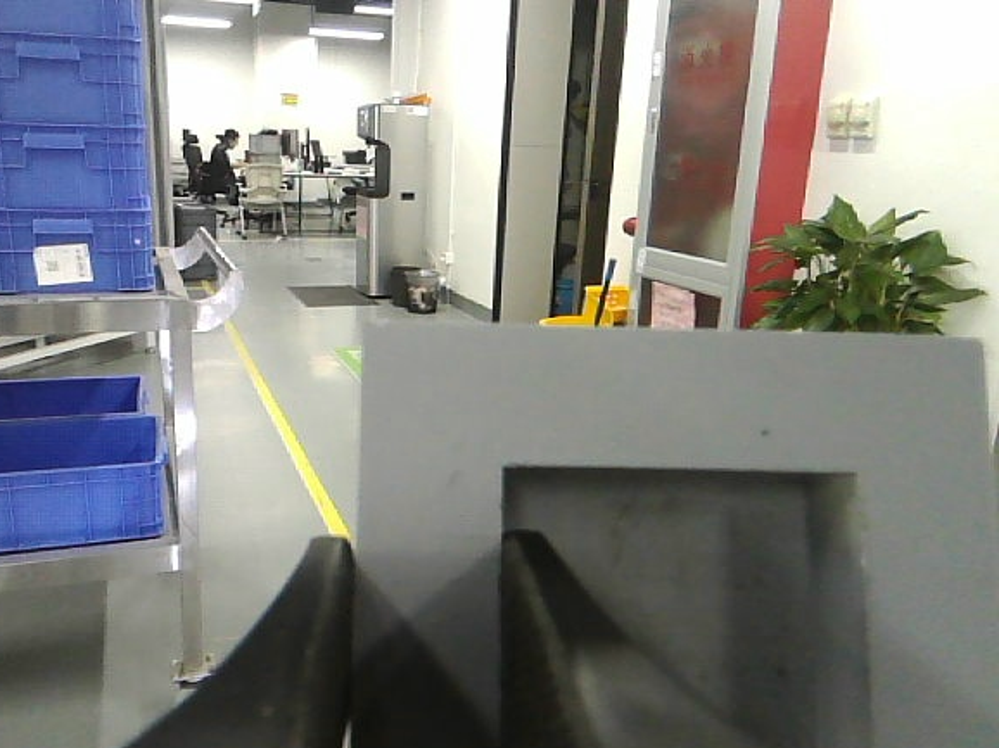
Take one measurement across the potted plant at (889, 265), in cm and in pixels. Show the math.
Real size ≈ 61.6 cm
Opposite edges: (771, 262), (960, 267)
Size in pixels = sqrt((960 - 771)^2 + (267 - 262)^2) = 189 px
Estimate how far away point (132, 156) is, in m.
1.623
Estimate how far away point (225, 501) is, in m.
2.750
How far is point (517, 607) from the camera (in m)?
0.105
